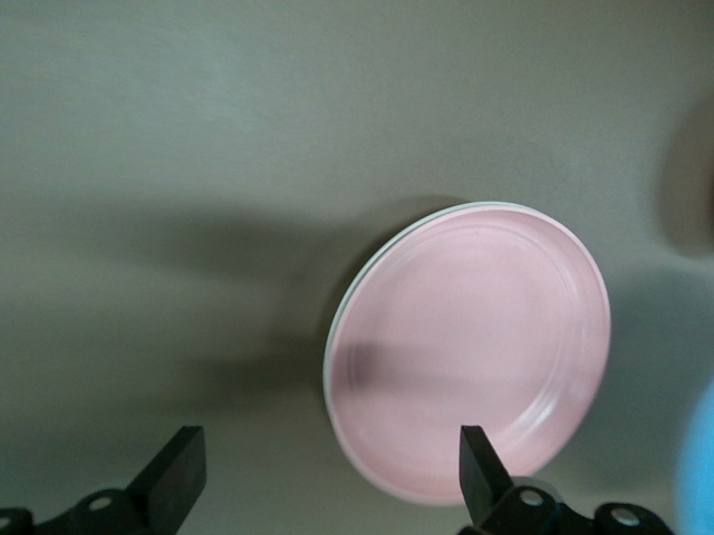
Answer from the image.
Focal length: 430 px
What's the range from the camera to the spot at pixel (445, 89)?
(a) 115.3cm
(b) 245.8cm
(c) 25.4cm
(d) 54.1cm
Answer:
c
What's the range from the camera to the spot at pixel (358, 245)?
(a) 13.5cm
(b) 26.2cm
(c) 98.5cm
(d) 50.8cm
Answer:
b
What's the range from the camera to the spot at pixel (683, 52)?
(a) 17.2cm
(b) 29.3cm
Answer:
b
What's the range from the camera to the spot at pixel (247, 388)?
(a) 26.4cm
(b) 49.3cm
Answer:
a
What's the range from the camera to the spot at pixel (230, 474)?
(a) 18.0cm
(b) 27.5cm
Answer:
b
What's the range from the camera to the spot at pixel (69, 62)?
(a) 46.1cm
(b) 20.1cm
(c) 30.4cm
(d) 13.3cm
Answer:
b
